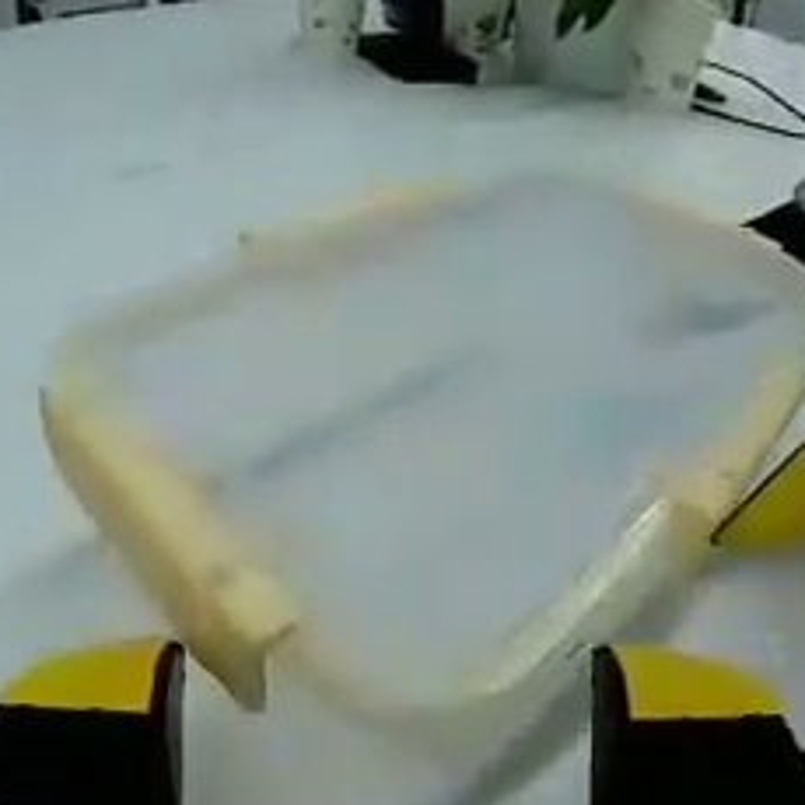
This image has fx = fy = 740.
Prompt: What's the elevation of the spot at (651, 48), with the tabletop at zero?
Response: It's 5.6 centimeters up.

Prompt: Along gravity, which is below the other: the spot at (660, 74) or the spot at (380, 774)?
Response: It's the spot at (380, 774).

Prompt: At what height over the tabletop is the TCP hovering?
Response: I'd estimate 4.1 centimeters.

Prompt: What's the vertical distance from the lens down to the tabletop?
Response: It's 14.8 centimeters up.

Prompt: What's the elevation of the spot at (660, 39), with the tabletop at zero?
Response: Its height is 6.6 centimeters.

